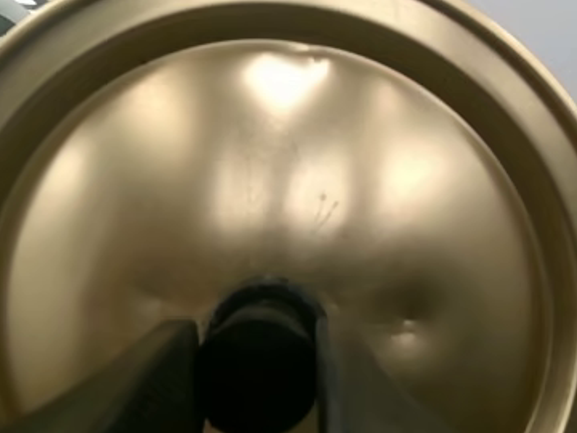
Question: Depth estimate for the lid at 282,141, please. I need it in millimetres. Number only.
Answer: 171

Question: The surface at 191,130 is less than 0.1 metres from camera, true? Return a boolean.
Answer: False

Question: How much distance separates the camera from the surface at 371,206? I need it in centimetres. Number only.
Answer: 17.0

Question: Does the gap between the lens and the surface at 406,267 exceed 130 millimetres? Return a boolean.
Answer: True

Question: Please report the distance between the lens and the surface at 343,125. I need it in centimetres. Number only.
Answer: 17.0

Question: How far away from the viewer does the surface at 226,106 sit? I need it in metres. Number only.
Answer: 0.171

